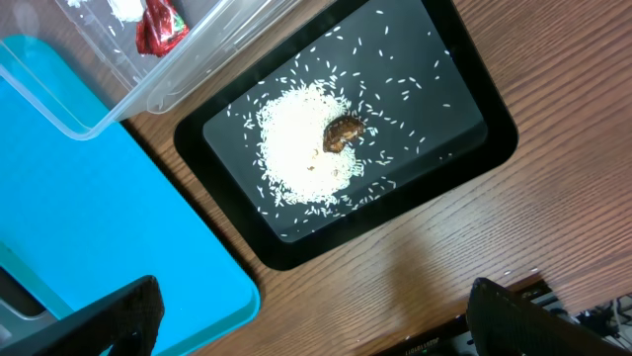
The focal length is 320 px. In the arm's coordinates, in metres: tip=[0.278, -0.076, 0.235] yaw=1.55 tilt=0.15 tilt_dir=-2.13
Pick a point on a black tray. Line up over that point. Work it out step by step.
Black tray: pixel (470, 142)
Spot straight below the gripper: (345, 135)
Error right in the picture ≈ 0.119 m
Error up in the picture ≈ -0.008 m
Picture right, in the arm's axes = (cos(yaw), sin(yaw)) = (cos(1.55), sin(1.55)) = (0.021, 1.000)
Picture up, in the arm's axes = (-sin(yaw), cos(yaw)) = (-1.000, 0.021)
Move = error right × picture right + error up × picture up = 0.119 × (0.021, 1.000) + (-0.008) × (-1.000, 0.021) = (0.010, 0.119) m
New position = tip + move = (0.278, -0.076) + (0.010, 0.119) = (0.288, 0.043) m
Length of the move = √(0.010² + 0.119²) = 0.119 m
Already lined up (within 0.02 m)? 0.119 ≥ 0.02, so no
